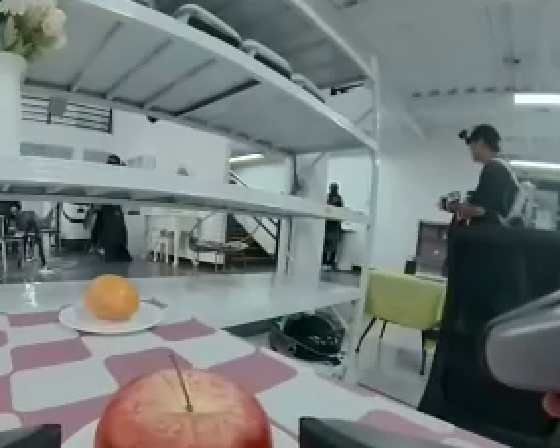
[request] Which is farther from the spot the photo was taken from, point column 54, row 147 or point column 190, row 423?
[reply] point column 54, row 147
[request] distance camera point column 342, row 399
I need it in cm. Roughly is fine. Digits only.
[reply] 24
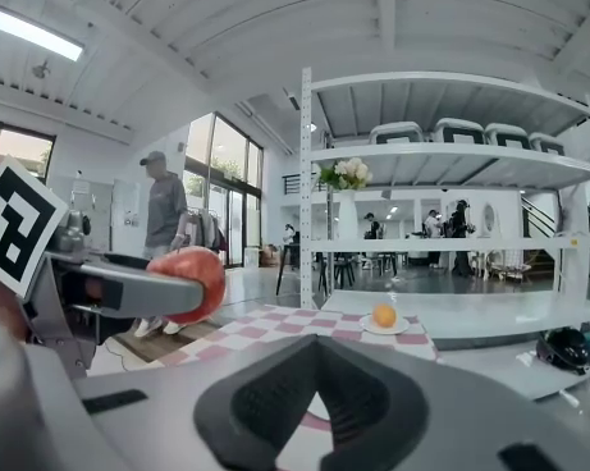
[request] Which is farther from the spot the photo was taken from, point column 416, row 76 or the apple at column 210, row 269?
[reply] point column 416, row 76
[request] distance camera point column 478, row 320
I need it in cm. Roughly is fine. Digits only.
[reply] 64
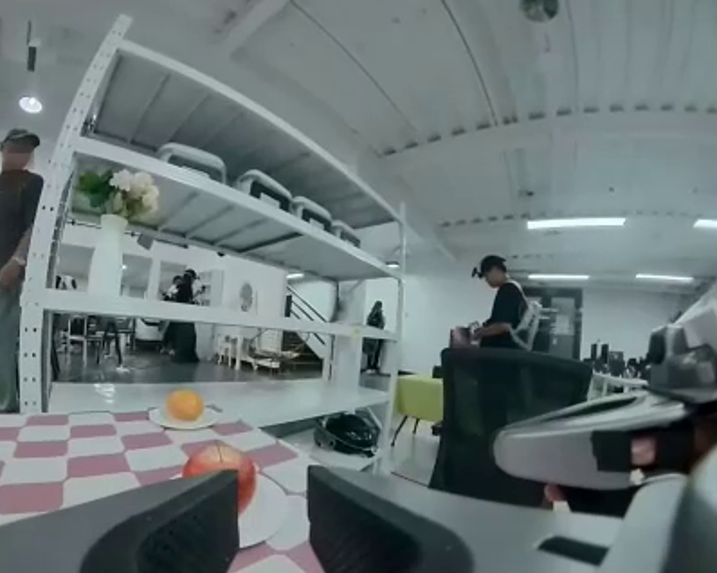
[request] Which is farther from the spot the photo was taken from, point column 181, row 438 or the apple at column 224, row 458?
[reply] point column 181, row 438
[request] distance camera point column 426, row 471
I need it in cm. Roughly is fine. Digits only.
[reply] 202
